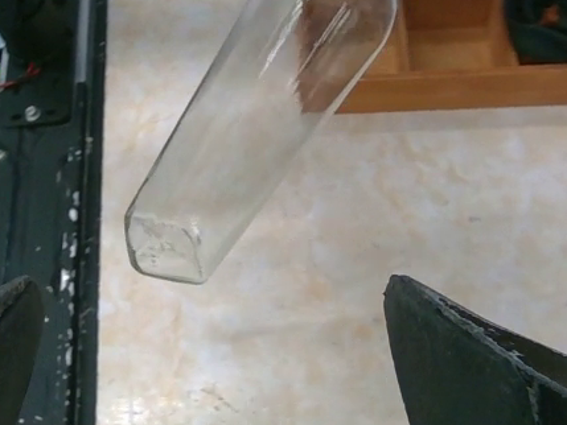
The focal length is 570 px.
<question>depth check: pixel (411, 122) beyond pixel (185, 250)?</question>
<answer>Yes.</answer>
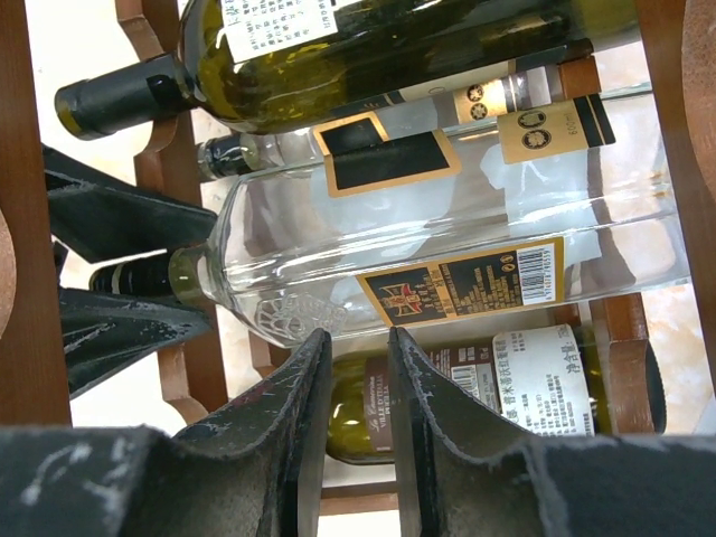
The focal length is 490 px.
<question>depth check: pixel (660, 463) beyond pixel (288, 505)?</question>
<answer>No.</answer>
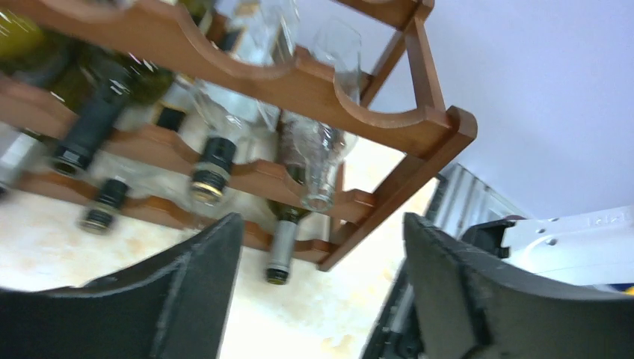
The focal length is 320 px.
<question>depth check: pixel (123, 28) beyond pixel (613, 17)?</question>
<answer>No.</answer>
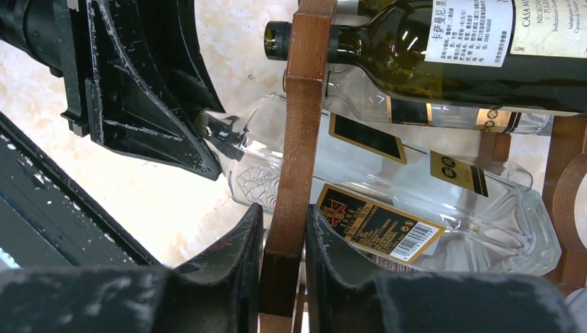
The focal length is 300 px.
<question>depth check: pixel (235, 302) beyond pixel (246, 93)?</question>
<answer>No.</answer>
